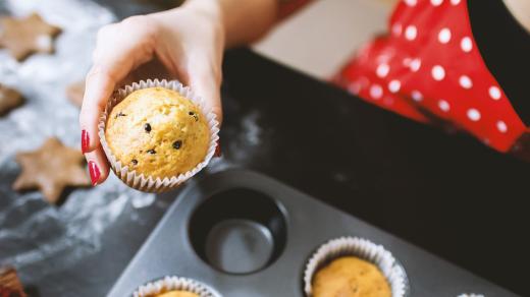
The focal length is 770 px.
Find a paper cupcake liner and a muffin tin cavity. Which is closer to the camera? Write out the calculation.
Paper cupcake liner: pixel (147, 179), depth ≈ 48.7 cm
Muffin tin cavity: pixel (239, 231), depth ≈ 57.4 cm
Comparison: 48.7 < 57.4
Answer: paper cupcake liner
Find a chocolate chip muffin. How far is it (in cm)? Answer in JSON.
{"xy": [157, 132], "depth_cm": 48.3}
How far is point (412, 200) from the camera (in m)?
0.59
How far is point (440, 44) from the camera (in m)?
0.60
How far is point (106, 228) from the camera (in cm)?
55.4
